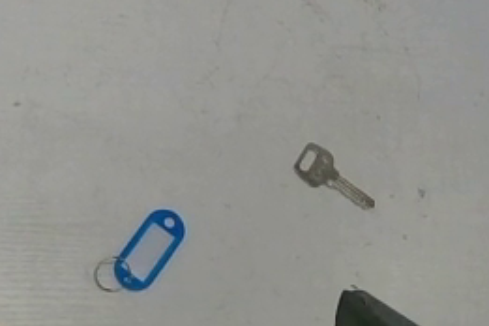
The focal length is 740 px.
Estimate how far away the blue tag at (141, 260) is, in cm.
40.3
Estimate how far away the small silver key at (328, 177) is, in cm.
42.8
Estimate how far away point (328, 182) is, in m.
0.425
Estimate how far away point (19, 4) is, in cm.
40.4
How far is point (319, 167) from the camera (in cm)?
42.5
